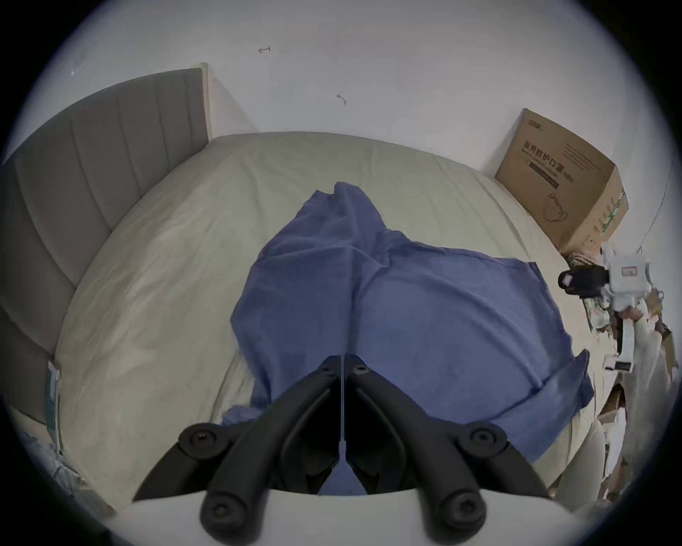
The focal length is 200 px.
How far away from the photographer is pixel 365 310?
22.2cm

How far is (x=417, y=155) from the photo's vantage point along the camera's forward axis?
2.299 feet

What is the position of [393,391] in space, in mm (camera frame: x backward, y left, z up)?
(-71, -21, -47)

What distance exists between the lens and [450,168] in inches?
27.38

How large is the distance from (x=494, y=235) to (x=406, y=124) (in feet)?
2.136

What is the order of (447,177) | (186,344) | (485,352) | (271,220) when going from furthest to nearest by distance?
1. (447,177)
2. (271,220)
3. (485,352)
4. (186,344)

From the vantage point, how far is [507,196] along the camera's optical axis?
2.249 feet

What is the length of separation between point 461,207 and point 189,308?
614mm

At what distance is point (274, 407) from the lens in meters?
0.062

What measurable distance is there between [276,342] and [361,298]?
106 millimetres

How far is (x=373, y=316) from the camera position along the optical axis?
0.220 meters

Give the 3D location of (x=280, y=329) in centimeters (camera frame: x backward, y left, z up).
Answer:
(-19.2, 6.0, -5.6)

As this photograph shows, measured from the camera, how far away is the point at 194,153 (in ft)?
1.795

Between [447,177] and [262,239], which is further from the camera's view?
[447,177]

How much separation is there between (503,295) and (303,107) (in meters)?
0.926

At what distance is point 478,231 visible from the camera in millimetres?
400

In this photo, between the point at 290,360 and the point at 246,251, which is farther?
the point at 246,251

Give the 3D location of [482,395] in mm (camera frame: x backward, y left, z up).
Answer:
(-171, -167, -143)

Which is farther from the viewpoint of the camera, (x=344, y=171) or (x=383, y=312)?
(x=344, y=171)

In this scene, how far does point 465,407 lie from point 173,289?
0.393 meters

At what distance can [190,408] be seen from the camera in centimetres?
13.6

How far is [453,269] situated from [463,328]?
98 mm

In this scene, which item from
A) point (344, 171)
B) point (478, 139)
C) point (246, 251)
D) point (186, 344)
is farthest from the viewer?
point (478, 139)
